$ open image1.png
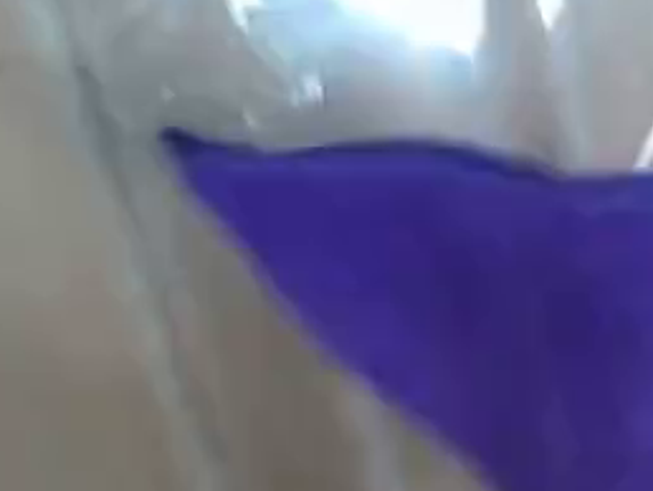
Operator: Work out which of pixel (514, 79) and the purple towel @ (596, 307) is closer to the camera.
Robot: purple towel @ (596, 307)
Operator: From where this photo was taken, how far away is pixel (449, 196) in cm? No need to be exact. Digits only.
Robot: 29
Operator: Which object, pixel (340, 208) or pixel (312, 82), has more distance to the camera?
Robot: pixel (312, 82)
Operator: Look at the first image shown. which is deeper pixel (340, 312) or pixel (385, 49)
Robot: pixel (385, 49)
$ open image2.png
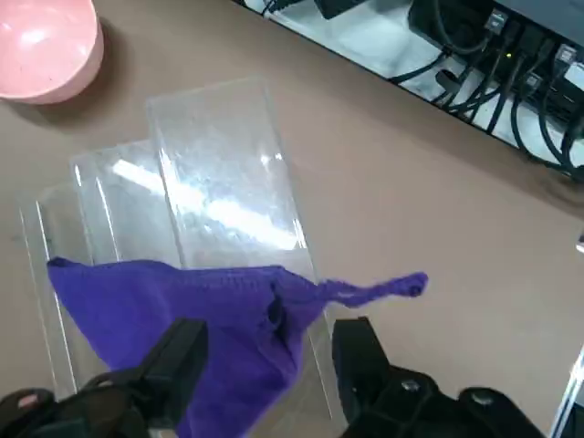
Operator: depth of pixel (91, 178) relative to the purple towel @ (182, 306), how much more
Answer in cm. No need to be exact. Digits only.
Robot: 14
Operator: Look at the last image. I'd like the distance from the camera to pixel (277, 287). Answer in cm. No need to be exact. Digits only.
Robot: 19
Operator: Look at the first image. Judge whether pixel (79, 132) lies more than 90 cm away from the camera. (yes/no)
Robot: No.
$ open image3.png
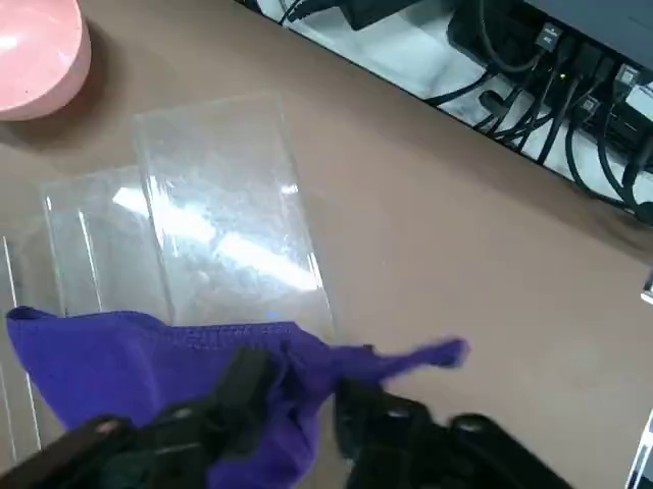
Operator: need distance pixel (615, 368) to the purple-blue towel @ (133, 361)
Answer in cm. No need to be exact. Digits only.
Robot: 40
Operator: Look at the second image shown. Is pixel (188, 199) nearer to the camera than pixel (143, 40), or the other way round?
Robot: pixel (188, 199)
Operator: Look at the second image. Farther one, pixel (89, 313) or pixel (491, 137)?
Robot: pixel (491, 137)
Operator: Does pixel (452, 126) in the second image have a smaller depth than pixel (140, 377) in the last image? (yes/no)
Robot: No.
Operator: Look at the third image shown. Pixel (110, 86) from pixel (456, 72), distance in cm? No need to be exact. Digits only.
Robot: 33
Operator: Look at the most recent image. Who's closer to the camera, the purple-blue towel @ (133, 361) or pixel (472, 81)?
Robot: purple-blue towel @ (133, 361)
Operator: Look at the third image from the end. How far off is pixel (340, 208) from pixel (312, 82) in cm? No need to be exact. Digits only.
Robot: 11
